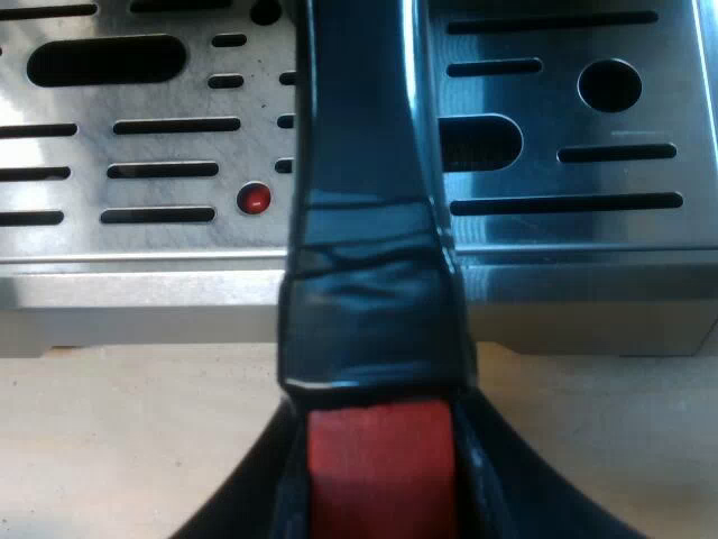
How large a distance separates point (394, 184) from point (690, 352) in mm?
166

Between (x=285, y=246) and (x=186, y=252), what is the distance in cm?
3.1

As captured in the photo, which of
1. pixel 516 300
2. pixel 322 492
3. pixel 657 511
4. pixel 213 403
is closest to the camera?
pixel 322 492

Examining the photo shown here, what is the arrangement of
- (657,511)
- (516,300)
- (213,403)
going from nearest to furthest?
(516,300) → (657,511) → (213,403)

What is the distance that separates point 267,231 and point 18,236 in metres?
0.080

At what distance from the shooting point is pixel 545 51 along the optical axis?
0.220 metres

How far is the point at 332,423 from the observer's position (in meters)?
0.089

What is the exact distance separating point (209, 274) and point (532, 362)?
0.118 metres

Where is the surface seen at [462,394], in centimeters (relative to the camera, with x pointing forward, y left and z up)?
(9.3, -1.3, -1.5)

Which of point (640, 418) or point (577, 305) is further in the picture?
point (640, 418)

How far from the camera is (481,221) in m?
0.205

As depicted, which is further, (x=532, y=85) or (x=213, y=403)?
(x=213, y=403)

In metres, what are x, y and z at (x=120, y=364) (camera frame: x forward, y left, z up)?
(0.263, 0.095, -0.031)

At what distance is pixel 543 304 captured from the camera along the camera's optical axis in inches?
7.99

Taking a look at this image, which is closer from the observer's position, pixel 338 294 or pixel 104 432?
pixel 338 294

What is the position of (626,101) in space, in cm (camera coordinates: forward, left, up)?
(21.3, -7.9, 5.6)

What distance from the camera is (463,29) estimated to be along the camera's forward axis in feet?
0.739

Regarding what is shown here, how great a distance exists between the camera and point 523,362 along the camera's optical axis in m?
0.248

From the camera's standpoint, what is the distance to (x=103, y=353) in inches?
10.43

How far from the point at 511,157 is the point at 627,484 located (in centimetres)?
11.7

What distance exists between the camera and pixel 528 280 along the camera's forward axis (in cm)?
20.0

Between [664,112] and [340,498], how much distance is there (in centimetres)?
17.2

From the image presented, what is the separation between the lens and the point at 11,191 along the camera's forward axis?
0.735ft
